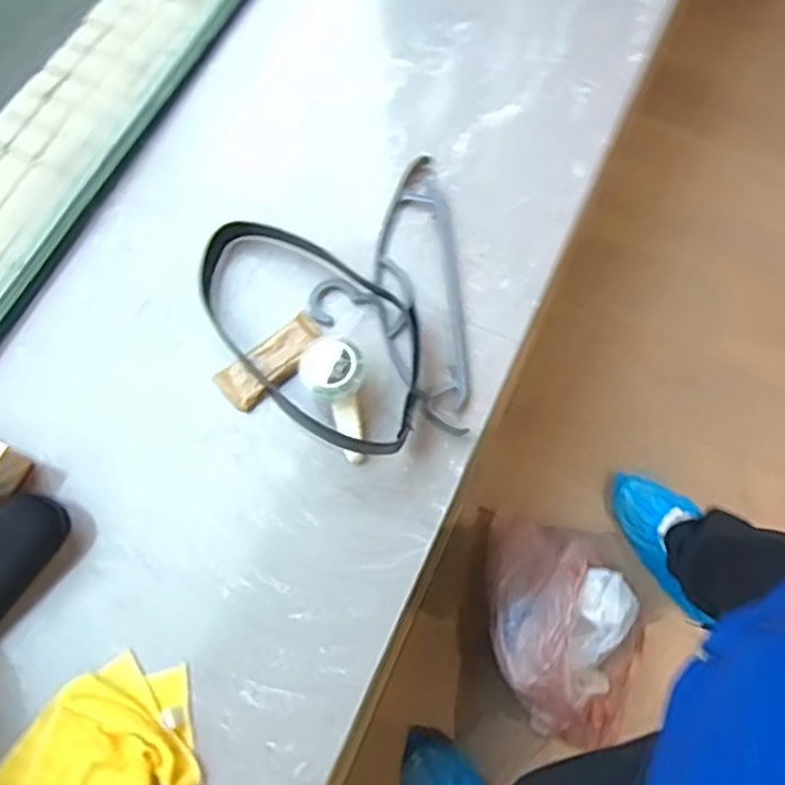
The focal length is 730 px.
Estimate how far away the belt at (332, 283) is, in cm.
91.3
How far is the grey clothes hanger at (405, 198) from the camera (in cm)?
95.2
